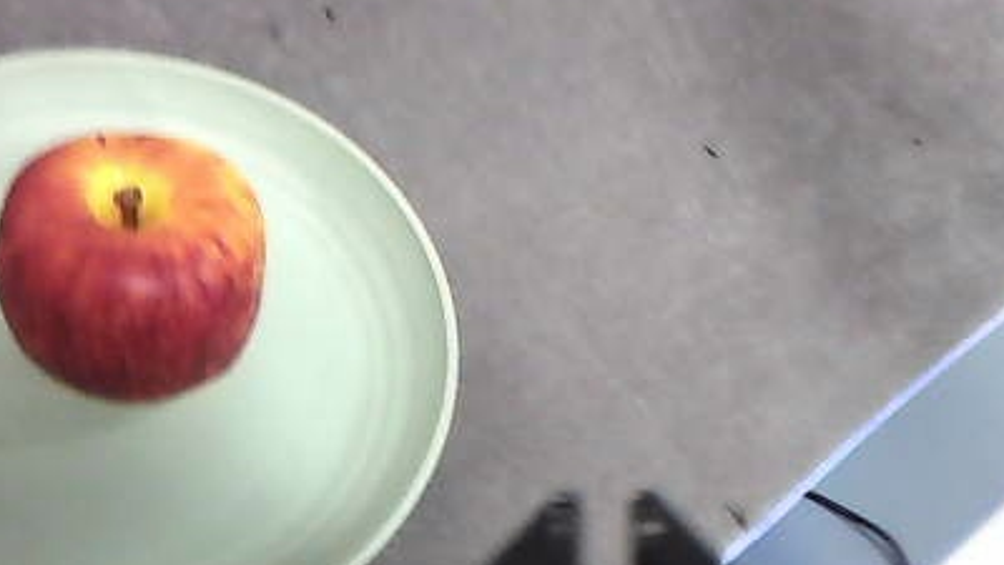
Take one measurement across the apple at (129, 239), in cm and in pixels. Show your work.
True size ≈ 7.4 cm
Edges: (129, 134), (129, 400)
Size in the image = 400 − 134 = 266 px
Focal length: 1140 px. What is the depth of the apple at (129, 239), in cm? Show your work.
Depth = focal length × true size ÷ size in the image = 1140 × 7.4 ÷ 266 = 31.7 cm
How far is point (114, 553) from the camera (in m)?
0.319
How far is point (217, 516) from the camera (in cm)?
33.4
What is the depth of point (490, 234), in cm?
42.4
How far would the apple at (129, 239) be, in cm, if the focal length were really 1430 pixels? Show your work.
Depth = focal length × true size ÷ size in the image = 1430 × 7.4 ÷ 266 = 39.8 cm
